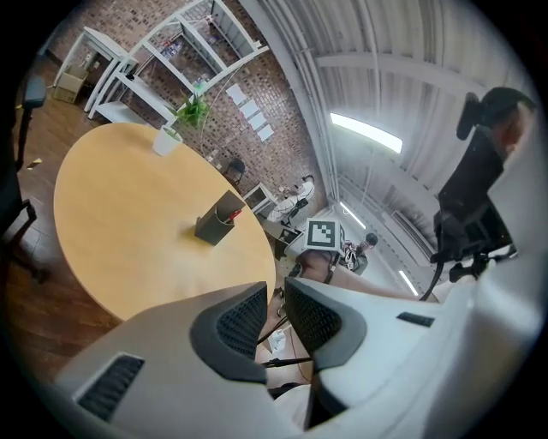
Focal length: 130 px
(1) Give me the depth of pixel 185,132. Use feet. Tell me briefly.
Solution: 5.1ft from the camera.
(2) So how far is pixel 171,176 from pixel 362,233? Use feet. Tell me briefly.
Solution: Straight line: 16.8ft.
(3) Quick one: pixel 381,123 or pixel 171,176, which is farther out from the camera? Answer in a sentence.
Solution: Pixel 381,123 is the more distant one.
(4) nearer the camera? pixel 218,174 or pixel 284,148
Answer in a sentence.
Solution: It's pixel 218,174.
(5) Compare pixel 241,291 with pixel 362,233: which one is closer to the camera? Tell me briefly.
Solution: Pixel 241,291, I think.
